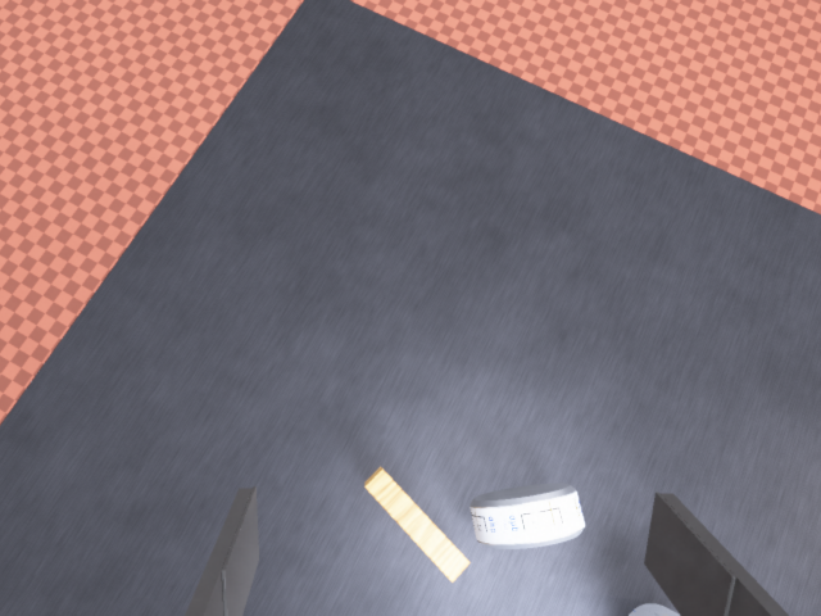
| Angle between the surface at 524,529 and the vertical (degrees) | 71° |
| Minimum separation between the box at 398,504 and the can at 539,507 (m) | 0.016 meters |
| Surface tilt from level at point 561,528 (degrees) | 18° |
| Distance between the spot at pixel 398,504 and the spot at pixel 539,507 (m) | 0.105 meters |
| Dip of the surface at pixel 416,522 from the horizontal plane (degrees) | 0° |
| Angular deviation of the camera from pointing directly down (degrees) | 16° |
